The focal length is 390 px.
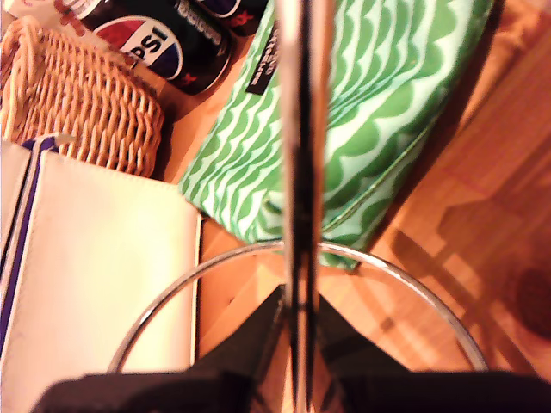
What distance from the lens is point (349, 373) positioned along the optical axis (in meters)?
0.077

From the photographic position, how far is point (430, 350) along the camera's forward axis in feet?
0.532

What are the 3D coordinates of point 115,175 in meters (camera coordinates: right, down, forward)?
(-0.107, -0.023, 0.253)

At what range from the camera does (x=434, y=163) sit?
0.611ft

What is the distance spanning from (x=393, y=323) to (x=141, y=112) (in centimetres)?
25.5

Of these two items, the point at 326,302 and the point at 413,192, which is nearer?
the point at 326,302

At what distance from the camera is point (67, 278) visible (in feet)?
0.702

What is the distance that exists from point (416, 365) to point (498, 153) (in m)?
0.097

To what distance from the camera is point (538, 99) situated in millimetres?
165

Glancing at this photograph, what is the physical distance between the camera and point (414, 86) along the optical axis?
15.5 centimetres

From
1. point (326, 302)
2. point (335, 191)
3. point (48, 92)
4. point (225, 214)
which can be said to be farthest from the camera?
point (48, 92)

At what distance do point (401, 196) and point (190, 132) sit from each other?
209 millimetres

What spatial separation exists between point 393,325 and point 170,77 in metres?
0.254

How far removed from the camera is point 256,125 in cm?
24.6

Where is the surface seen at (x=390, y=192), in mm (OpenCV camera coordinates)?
(45, -8, 162)

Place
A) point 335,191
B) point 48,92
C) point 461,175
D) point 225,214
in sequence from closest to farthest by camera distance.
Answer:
point 335,191, point 461,175, point 225,214, point 48,92

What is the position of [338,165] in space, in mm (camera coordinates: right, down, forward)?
(22, -18, 151)

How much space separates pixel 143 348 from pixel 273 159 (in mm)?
132

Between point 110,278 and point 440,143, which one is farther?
point 110,278

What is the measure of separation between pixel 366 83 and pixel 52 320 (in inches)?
7.84

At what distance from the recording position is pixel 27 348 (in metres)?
0.191

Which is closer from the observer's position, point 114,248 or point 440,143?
point 440,143

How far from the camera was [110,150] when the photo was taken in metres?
0.295
